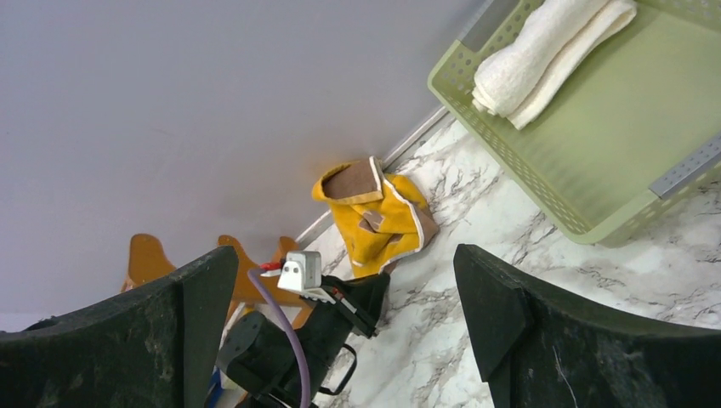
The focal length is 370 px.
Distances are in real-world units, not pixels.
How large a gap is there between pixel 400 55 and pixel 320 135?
16.5 cm

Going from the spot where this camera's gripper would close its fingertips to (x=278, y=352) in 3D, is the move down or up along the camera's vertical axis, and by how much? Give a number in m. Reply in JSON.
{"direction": "down", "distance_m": 0.136}

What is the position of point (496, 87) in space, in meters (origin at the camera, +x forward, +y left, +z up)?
(0.414, -0.150, 0.134)

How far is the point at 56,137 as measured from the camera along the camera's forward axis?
0.453 metres

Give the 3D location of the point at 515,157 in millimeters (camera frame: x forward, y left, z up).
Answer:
(419, -174, 56)

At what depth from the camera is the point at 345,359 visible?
578mm

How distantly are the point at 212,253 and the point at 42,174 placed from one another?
0.532m

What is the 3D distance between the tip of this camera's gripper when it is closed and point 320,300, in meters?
0.330

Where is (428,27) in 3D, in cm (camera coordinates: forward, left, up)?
(45.8, -8.2, 22.4)

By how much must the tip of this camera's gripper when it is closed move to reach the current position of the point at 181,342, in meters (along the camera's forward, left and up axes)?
(-0.048, 0.043, -0.019)

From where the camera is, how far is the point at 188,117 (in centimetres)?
48.1

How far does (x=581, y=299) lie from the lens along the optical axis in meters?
0.090

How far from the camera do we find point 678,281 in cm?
30.3

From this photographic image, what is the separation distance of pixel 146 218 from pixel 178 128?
216 mm

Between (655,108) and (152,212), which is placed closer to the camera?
(655,108)

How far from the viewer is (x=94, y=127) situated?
456mm

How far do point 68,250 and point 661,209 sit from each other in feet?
2.752

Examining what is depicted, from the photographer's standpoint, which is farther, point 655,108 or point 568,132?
point 568,132

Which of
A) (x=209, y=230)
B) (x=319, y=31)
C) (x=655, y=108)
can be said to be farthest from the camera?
(x=209, y=230)

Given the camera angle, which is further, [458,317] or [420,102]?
[420,102]

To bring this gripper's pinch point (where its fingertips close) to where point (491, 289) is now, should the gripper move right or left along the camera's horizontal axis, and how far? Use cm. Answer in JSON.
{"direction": "right", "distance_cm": 4.5}

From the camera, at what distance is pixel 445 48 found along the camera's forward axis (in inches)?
19.21

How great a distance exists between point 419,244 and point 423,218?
0.121 feet

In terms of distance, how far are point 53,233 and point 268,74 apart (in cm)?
45.7

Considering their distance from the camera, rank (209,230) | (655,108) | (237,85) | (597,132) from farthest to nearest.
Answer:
(209,230), (237,85), (597,132), (655,108)

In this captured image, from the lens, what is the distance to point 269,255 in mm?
802

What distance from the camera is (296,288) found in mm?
417
